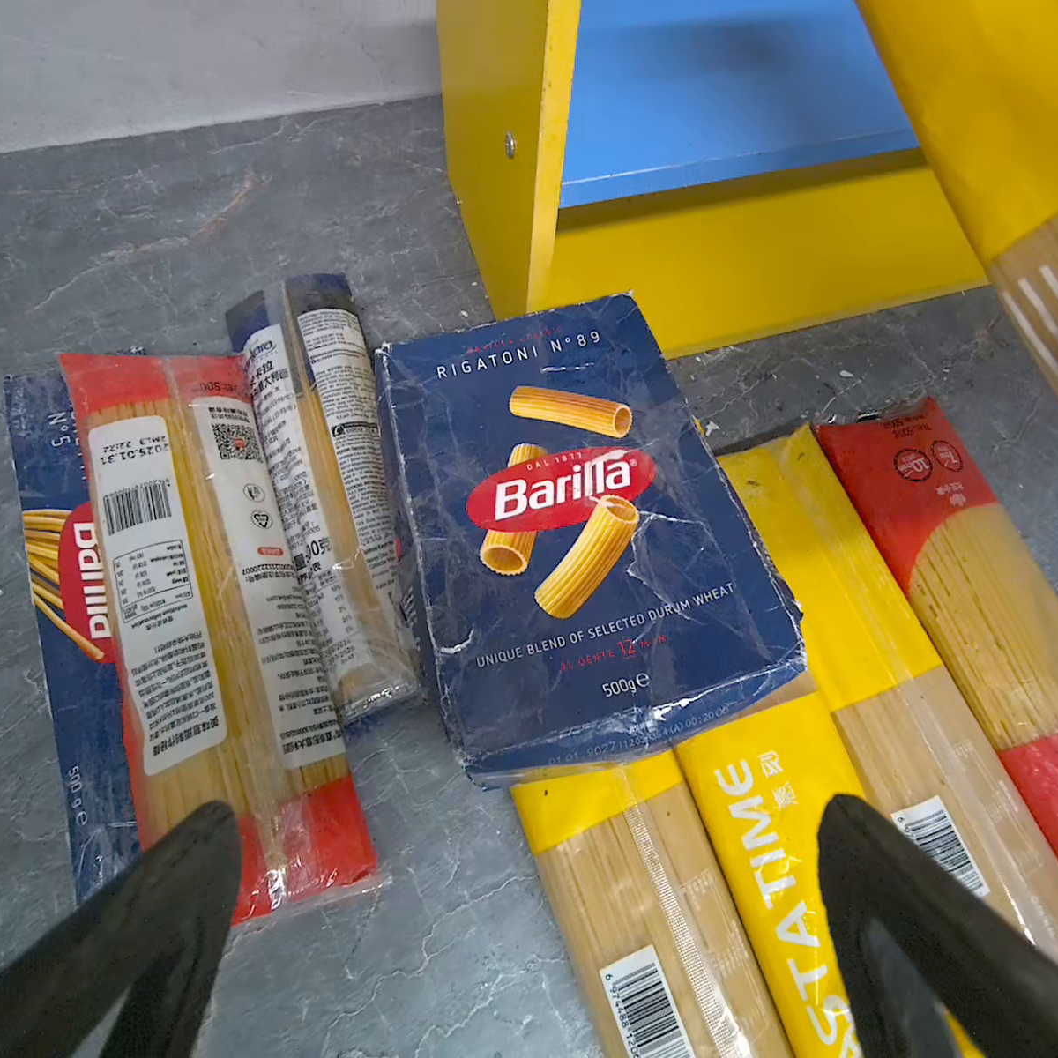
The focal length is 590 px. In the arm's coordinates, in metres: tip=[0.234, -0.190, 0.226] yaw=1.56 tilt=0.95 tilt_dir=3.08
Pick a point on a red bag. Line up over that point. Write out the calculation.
Red bag: pixel (1041, 660)
Going straight down, the gripper lands at: (495, 840)
Gap right in the picture ≈ 0.284 m
Gap up in the picture ≈ 0.075 m
Picture right, in the arm's axes = (cos(yaw), sin(yaw)) = (cos(1.56), sin(1.56)) = (0.011, 1.000)
Picture up, in the arm's axes = (-sin(yaw), cos(yaw)) = (-1.000, 0.011)
Move = gap right * picture right + gap up * picture up = 0.284 * (0.011, 1.000) + 0.075 * (-1.000, 0.011) = (-0.072, 0.285) m
New position = tip + move = (0.234, -0.190) + (-0.072, 0.285) = (0.162, 0.095) m
Distance to move = sqrt((-0.072)^2 + 0.285^2) = 0.294 m
Lined up before the move (within 0.02 m)? 0.294 >= 0.02, so no
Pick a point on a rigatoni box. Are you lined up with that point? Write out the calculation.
Rigatoni box: pixel (581, 542)
Going straight down, the gripper lands at: (495, 840)
Gap right in the picture ≈ 0.034 m
Gap up in the picture ≈ 0.107 m
Picture right, in the arm's axes = (cos(yaw), sin(yaw)) = (cos(1.56), sin(1.56)) = (0.011, 1.000)
Picture up, in the arm's axes = (-sin(yaw), cos(yaw)) = (-1.000, 0.011)
Move = gap right * picture right + gap up * picture up = 0.034 * (0.011, 1.000) + 0.107 * (-1.000, 0.011) = (-0.107, 0.035) m
New position = tip + move = (0.234, -0.190) + (-0.107, 0.035) = (0.127, -0.155) m
Distance to move = sqrt((-0.107)^2 + 0.035^2) = 0.113 m
Lined up (within 0.02 m)? 0.113 >= 0.02, so no
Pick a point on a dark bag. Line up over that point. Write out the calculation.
Dark bag: pixel (335, 475)
Going straight down, the gripper lands at: (495, 840)
Gap right in the picture ≈ -0.090 m
Gap up in the picture ≈ 0.163 m
Picture right, in the arm's axes = (cos(yaw), sin(yaw)) = (cos(1.56), sin(1.56)) = (0.011, 1.000)
Picture up, in the arm's axes = (-sin(yaw), cos(yaw)) = (-1.000, 0.011)
Move = gap right * picture right + gap up * picture up = -0.090 * (0.011, 1.000) + 0.163 * (-1.000, 0.011) = (-0.164, -0.088) m
New position = tip + move = (0.234, -0.190) + (-0.164, -0.088) = (0.070, -0.278) m
Distance to move = sqrt((-0.164)^2 + (-0.088)^2) = 0.186 m
Lined up before the move (within 0.02 m)? 0.186 >= 0.02, so no
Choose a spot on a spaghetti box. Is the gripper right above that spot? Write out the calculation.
Spaghetti box: pixel (46, 475)
Going straight down, the gripper lands at: (495, 840)
Gap right in the picture ≈ -0.236 m
Gap up in the picture ≈ 0.157 m
Picture right, in the arm's axes = (cos(yaw), sin(yaw)) = (cos(1.56), sin(1.56)) = (0.011, 1.000)
Picture up, in the arm's axes = (-sin(yaw), cos(yaw)) = (-1.000, 0.011)
Move = gap right * picture right + gap up * picture up = -0.236 * (0.011, 1.000) + 0.157 * (-1.000, 0.011) = (-0.160, -0.234) m
New position = tip + move = (0.234, -0.190) + (-0.160, -0.234) = (0.074, -0.424) m
Distance to move = sqrt((-0.160)^2 + (-0.234)^2) = 0.283 m
Lined up (within 0.02 m)? 0.283 >= 0.02, so no
